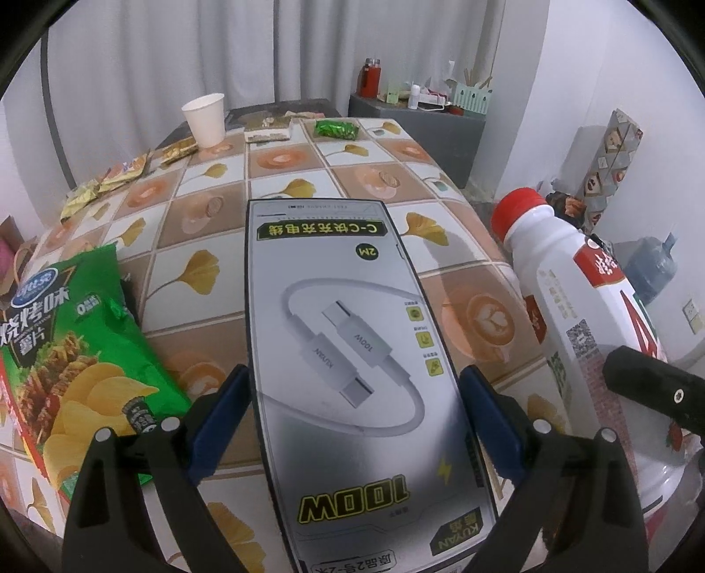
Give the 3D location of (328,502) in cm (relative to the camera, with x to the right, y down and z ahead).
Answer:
(-0.8, 6.9, 7.1)

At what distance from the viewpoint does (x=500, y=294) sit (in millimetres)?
199

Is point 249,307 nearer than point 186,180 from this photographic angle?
Yes

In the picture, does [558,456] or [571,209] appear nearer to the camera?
[558,456]

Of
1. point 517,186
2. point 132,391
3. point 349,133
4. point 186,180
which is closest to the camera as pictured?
point 132,391

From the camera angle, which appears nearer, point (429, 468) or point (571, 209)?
point (429, 468)

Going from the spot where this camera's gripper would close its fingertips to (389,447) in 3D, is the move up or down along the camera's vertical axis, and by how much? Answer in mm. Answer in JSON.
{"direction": "down", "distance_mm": 19}

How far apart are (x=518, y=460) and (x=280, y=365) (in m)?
0.087

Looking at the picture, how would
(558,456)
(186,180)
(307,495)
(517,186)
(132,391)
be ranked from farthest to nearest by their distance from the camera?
(517,186) → (186,180) → (132,391) → (307,495) → (558,456)

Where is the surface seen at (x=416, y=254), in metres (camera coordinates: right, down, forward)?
(0.054, -0.035, 0.221)

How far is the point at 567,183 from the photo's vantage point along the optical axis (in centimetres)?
113.3

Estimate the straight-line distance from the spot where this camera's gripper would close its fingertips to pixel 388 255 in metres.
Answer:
0.058

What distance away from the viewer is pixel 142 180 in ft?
1.007

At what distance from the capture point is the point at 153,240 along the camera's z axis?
22.0 centimetres

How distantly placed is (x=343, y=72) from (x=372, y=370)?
1.190 meters

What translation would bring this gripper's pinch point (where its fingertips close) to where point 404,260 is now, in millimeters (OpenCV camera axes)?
(27, -53, 4)

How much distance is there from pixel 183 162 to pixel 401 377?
44.8 cm

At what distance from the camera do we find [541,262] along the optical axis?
0.106m

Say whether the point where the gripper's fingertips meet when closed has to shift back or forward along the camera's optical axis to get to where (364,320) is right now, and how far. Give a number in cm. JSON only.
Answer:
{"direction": "back", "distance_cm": 1.9}

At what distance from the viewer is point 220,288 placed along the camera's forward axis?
0.188m

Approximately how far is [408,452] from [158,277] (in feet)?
0.752

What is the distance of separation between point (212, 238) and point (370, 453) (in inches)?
8.74

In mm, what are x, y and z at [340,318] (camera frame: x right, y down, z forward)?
(-5, 9, 110)

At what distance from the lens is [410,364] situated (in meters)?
0.104

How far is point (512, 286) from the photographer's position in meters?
0.206

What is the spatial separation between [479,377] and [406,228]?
0.175m

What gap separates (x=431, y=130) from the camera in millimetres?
920
